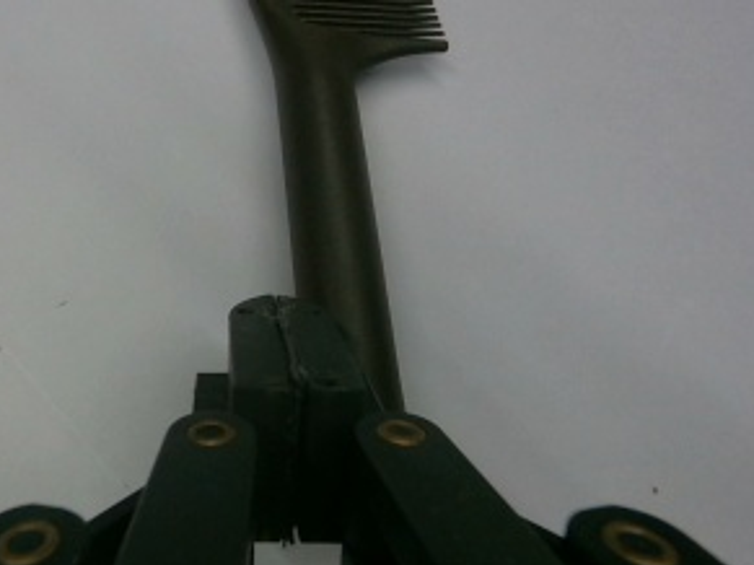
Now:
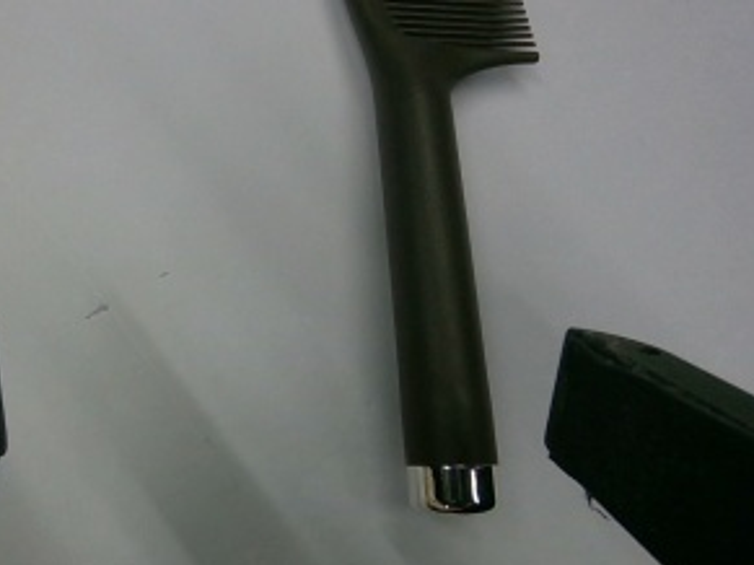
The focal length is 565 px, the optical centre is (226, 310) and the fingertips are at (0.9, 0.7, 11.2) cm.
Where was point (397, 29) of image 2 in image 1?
[299, 18]
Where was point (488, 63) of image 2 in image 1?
[395, 52]
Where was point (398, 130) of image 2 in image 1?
[303, 122]
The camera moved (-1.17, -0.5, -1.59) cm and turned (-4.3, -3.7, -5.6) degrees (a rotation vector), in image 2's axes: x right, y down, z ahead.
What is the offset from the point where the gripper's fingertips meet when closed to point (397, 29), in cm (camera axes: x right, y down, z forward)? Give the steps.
Same point in image 1: (299, 18)
Lens distortion: small
With the camera's turn undone = (299, 18) rotated by (4.3, 3.7, 5.6) degrees = (372, -31)
Parallax in y = -31 - 29 = -60 px
Pixels from centre = -31 - 310 = -341 px
Depth = (focal length · move down - pixels from centre · move ahead) / parallax = (565 · (-0.5) - (-341) · (-1.59)) / (-60) = (-282.5 - 542.19) / (-60) = -824.69 / (-60) = 13.7 cm
Right of the camera = (x - centre x) · depth / focal length = (397 - 226) · 13.7 / 565 = 4.1 cm
Down from the camera = (y - centre y) · depth / focal length = (29 - 310) · 13.7 / 565 = -6.8 cm
Offset = (right, down, depth) - fingertips = (4.1, -6.8, 13.7) - (0.9, 0.7, 11.2) = (3.2, -7.5, 2.5) cm
Between the fingers? no
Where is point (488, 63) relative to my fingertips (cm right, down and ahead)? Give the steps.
Same point in image 1: (395, 52)
Lens distortion: small
With the camera's turn undone = (395, 52) rotated by (4.3, 3.7, 5.6) degrees = (471, 13)
Parallax in y = 13 - 63 = -50 px
Pixels from centre = 13 - 310 = -297 px
Depth = (focal length · move down - pixels from centre · move ahead) / parallax = (565 · (-0.5) - (-297) · (-1.59)) / (-50) = (-282.5 - 472.23) / (-50) = -754.73 / (-50) = 15.1 cm
Right of the camera = (x - centre x) · depth / focal length = (488 - 226) · 15.1 / 565 = 7.0 cm
Down from the camera = (y - centre y) · depth / focal length = (63 - 310) · 15.1 / 565 = -6.6 cm
Offset = (right, down, depth) - fingertips = (7.0, -6.6, 15.1) - (0.9, 0.7, 11.2) = (6.1, -7.3, 3.9) cm
Between the fingers? no
